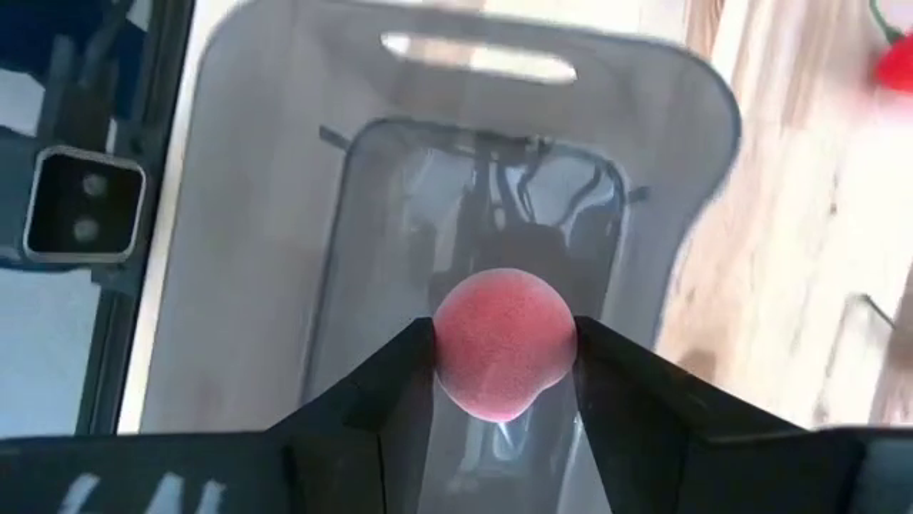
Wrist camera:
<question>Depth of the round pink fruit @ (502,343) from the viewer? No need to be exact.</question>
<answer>About 10 cm.</answer>
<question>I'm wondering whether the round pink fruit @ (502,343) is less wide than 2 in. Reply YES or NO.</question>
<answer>YES.</answer>
